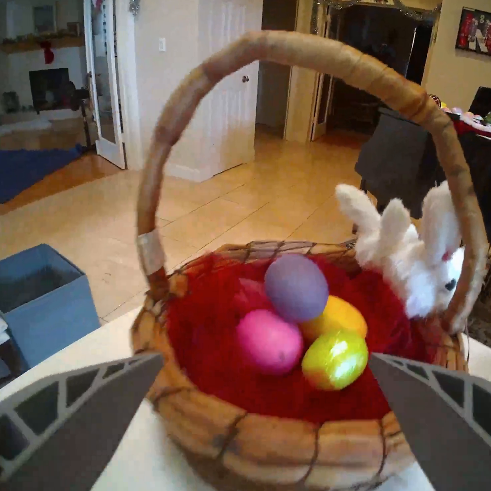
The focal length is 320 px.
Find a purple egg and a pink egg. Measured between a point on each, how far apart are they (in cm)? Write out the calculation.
Purple egg: at (297, 286), depth ≈ 20.2 cm
Pink egg: at (270, 341), depth ≈ 19.3 cm
Difference across the image ≈ 3.7 cm
Depth difference = 20.2 - 19.3 = 0.9 cm
Distance = √(difference across the image² + depth difference²) = √(3.7² + 0.9²) = 3.8 cm
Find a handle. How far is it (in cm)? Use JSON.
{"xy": [294, 49], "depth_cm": 13.5}
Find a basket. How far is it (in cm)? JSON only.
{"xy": [285, 466], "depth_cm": 14.5}
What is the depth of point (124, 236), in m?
2.117
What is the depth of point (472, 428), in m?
0.065
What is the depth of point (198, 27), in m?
2.371
